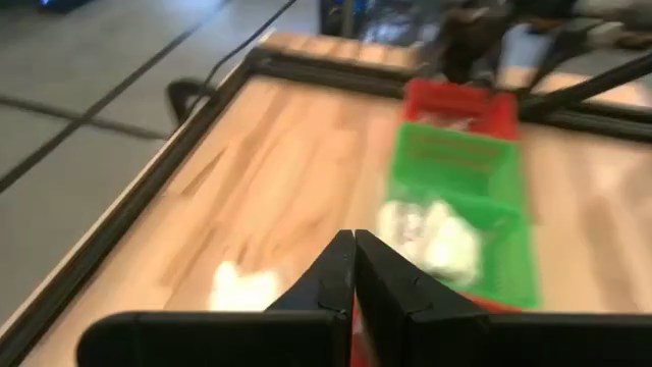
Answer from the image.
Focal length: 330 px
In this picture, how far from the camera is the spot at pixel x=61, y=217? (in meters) 1.39 meters
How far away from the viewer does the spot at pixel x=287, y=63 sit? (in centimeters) 62 centimeters
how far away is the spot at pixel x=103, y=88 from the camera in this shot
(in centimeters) 202 centimeters
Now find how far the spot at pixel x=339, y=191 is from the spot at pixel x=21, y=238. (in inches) 61 inches
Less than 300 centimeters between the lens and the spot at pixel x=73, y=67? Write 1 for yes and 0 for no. 1
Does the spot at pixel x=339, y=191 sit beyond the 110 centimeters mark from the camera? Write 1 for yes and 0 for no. 0
